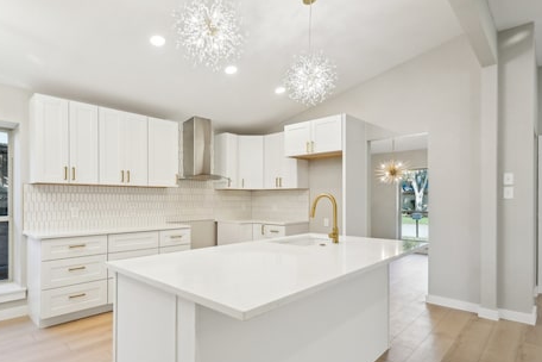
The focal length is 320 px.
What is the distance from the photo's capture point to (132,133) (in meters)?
3.86

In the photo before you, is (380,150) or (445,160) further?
(380,150)

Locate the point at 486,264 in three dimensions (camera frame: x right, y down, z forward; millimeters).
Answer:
(2261, 895, 3506)

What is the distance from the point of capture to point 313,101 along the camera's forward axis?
10.4 ft

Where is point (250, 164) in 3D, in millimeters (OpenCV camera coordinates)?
(-360, -251, 5215)

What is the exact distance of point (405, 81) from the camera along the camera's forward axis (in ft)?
14.0

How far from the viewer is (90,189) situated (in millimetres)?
3750

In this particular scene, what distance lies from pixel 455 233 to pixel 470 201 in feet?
1.31

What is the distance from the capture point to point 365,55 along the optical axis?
403 cm

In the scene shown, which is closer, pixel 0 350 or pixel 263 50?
pixel 0 350

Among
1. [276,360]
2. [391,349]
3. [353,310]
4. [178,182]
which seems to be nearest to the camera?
[276,360]

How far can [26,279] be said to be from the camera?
10.7 feet

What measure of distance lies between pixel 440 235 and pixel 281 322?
307cm

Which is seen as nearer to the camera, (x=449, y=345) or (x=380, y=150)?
(x=449, y=345)

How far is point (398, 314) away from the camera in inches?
137

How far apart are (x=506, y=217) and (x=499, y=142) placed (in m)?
0.79

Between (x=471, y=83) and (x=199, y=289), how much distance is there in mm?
3923

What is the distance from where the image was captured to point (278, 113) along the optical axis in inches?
206

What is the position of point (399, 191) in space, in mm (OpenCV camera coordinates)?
(2495, 215, 6452)

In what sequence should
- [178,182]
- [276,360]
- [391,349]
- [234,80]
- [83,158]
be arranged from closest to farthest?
[276,360] → [391,349] → [83,158] → [234,80] → [178,182]

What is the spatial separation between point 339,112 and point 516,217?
8.07 ft

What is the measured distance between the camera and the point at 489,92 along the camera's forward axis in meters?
3.55

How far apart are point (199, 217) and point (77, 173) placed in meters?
2.03
